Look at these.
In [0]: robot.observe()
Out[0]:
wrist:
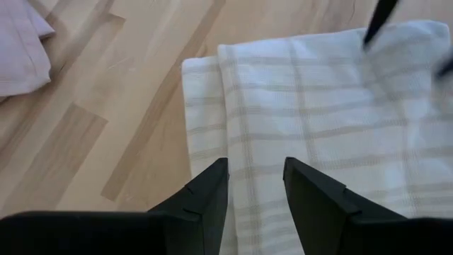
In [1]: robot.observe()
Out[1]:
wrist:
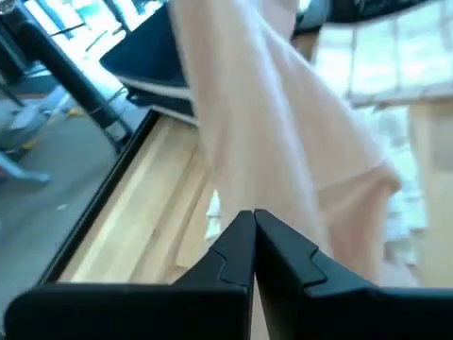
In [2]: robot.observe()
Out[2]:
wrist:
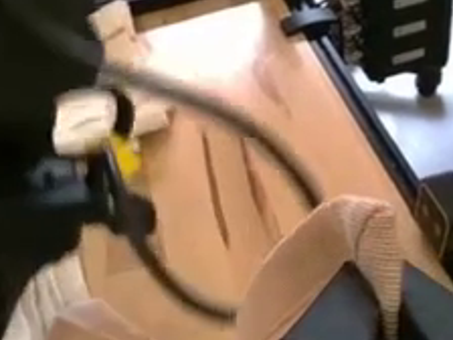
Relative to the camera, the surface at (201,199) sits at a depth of 54.3 cm.
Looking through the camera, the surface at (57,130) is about 62.5 cm away.
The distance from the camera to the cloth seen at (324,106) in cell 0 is 18.4 cm.
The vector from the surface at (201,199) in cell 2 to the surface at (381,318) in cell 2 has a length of 46.1 cm.
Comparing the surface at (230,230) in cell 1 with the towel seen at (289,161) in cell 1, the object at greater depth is the towel seen at (289,161) in cell 1.
